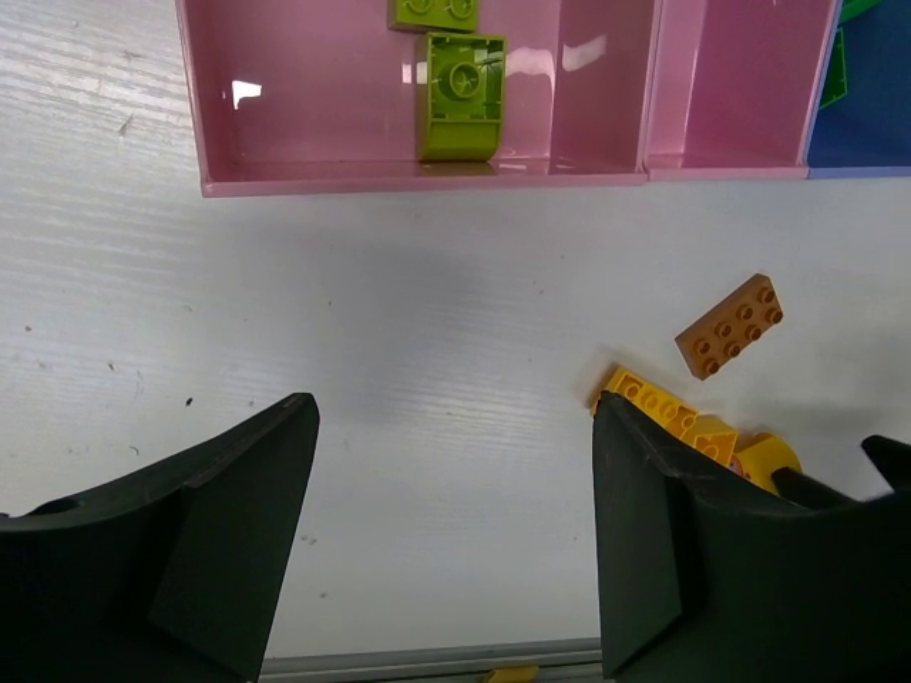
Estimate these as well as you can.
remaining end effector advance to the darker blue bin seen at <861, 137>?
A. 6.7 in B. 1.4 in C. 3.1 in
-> A
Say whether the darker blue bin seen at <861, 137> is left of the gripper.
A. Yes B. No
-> B
